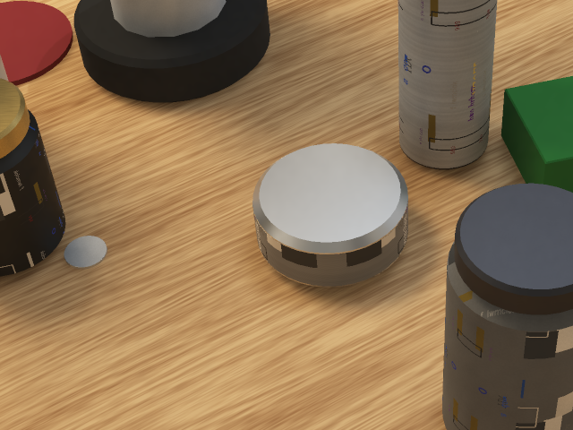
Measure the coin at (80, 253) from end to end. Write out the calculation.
Actual size ≈ 2.4 cm
Endpoints: (64, 259), (105, 245)
Size in the image = √((105 − 64)² + (259 − 245)²) = 43 px
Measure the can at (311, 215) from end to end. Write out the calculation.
Actual size ≈ 8.2 cm
Endpoints: (254, 215), (407, 215)
Size in the image = 407 − 254 = 153 px
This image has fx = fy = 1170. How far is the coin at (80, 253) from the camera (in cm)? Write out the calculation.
Distance from the camera = focal length × actual size ÷ size in the image = 1170 × 2.4 ÷ 43 = 65.3 cm
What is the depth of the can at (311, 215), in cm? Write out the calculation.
Distance from the camera = focal length × actual size ÷ size in the image = 1170 × 8.2 ÷ 153 = 62.7 cm
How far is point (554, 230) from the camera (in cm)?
47.4
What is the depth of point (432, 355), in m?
0.595
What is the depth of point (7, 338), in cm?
62.4
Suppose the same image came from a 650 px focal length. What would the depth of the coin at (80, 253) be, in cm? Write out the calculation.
Distance from the camera = focal length × actual size ÷ size in the image = 650 × 2.4 ÷ 43 = 36.3 cm
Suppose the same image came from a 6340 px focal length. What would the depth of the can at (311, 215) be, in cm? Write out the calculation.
Distance from the camera = focal length × actual size ÷ size in the image = 6340 × 8.2 ÷ 153 = 339.8 cm
